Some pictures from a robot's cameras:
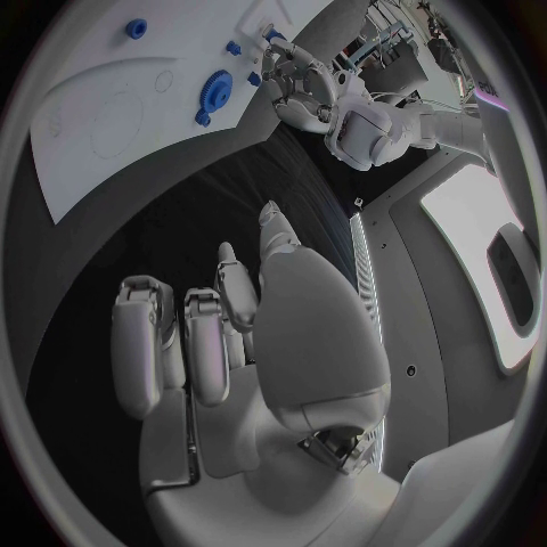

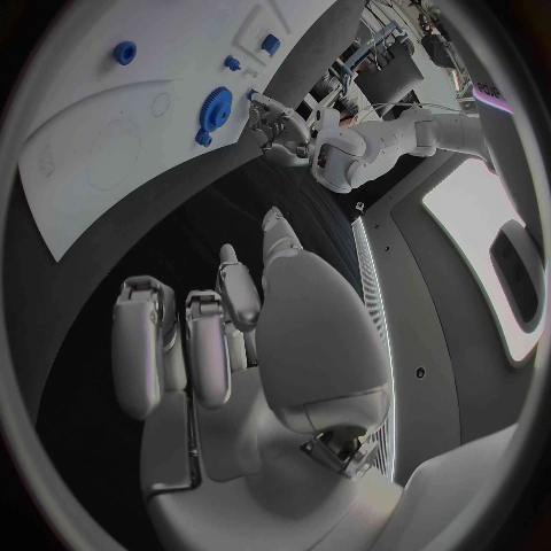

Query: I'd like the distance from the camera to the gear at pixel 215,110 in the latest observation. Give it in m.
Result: 0.16 meters.
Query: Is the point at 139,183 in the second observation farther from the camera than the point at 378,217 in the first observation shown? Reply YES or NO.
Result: NO.
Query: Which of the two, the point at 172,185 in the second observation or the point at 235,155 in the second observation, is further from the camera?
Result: The point at 235,155 in the second observation.
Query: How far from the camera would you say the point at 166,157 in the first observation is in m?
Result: 0.20 meters.
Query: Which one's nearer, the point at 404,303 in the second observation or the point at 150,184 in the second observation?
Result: The point at 150,184 in the second observation.
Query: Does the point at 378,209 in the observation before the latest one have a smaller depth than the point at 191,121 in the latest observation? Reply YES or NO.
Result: NO.
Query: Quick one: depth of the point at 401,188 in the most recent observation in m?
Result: 2.08 meters.
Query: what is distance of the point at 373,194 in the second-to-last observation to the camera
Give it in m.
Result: 2.50 meters.
